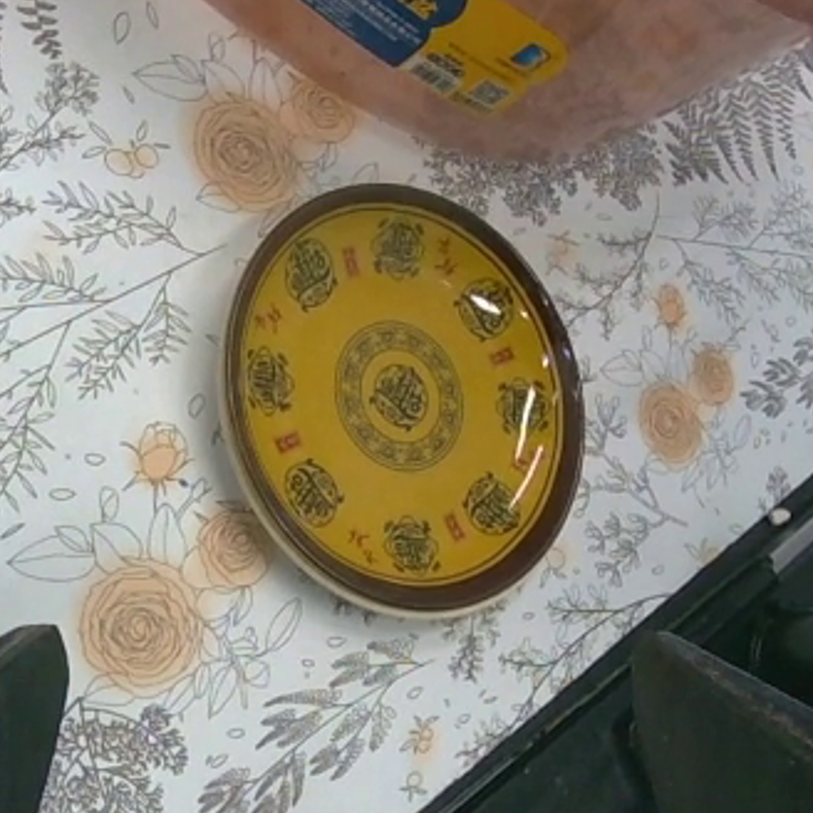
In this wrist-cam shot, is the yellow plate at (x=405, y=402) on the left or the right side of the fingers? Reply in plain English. Hmm, right.
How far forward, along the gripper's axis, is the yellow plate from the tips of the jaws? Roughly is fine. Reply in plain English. About 18 centimetres.
